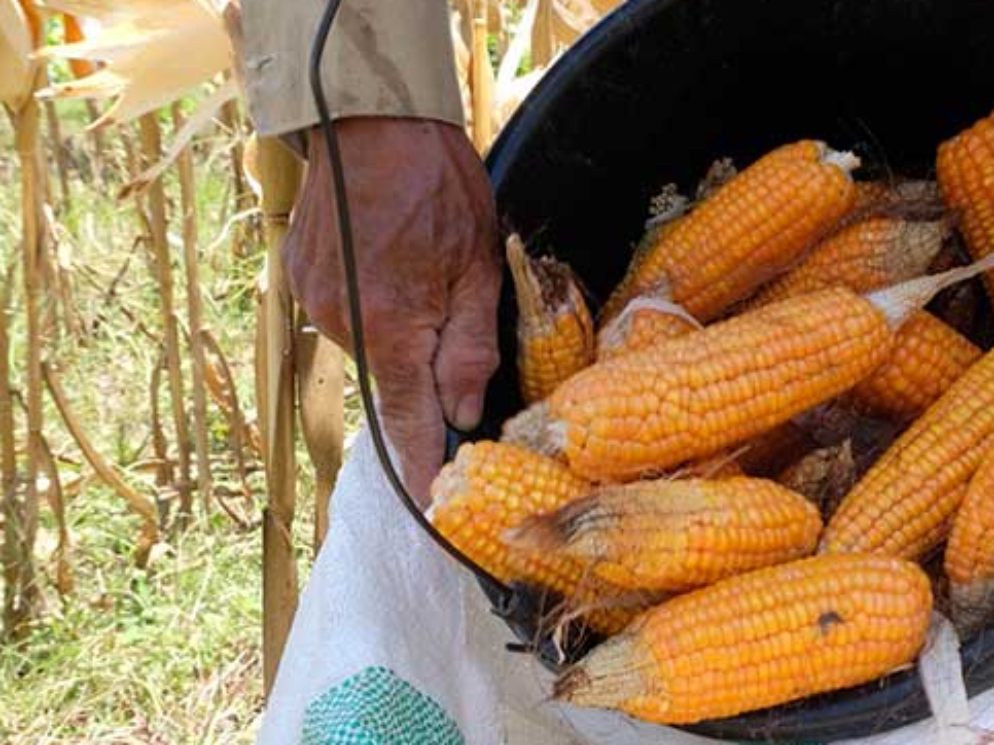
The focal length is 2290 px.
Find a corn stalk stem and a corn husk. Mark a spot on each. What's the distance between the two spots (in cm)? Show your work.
Corn stalk stem: pixel (276, 402), depth ≈ 135.1 cm
Corn husk: pixel (143, 38), depth ≈ 147.0 cm
Difference in the image plane ≈ 26.1 cm
Depth difference = 147.0 - 135.1 = 11.9 cm
Total distance = √(difference in the image plane² + depth difference²) = √(26.1² + 11.9²) = 28.7 cm
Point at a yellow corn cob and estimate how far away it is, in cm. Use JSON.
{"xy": [758, 641], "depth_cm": 99.4}
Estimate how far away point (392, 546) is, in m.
1.108
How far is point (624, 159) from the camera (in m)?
1.201
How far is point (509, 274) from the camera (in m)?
1.138
